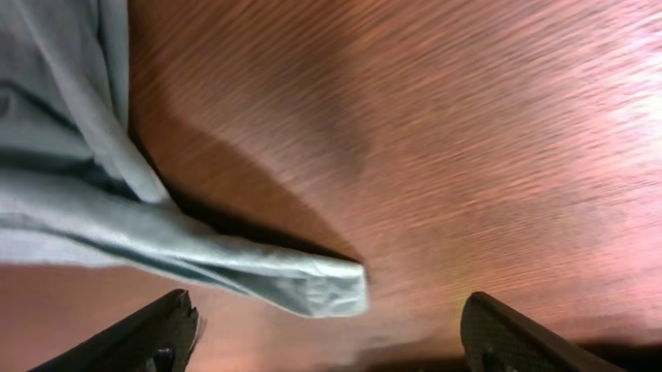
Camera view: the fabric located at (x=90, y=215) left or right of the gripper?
Left, that's it.
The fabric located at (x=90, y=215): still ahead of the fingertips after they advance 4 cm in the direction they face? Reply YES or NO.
YES.
